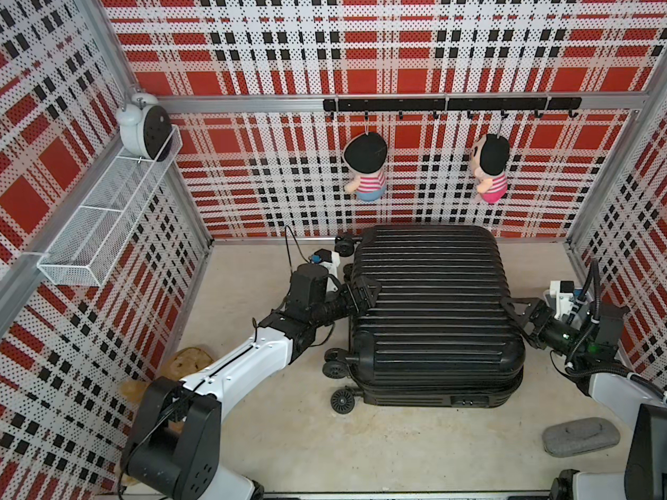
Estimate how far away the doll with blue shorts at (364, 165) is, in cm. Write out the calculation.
Physical size ≈ 9.8 cm
Edges: (345, 165), (384, 165)
Size in the image = 384 - 345 = 39 px
Focal length ≈ 390 px
Distance from the camera = focal length * physical size / size in the image = 390 * 9.8 / 39 = 98.0 cm
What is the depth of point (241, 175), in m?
1.100
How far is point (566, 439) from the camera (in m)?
0.821
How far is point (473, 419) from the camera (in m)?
0.882
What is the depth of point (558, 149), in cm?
104.4
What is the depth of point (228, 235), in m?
1.277
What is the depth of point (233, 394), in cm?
50.4
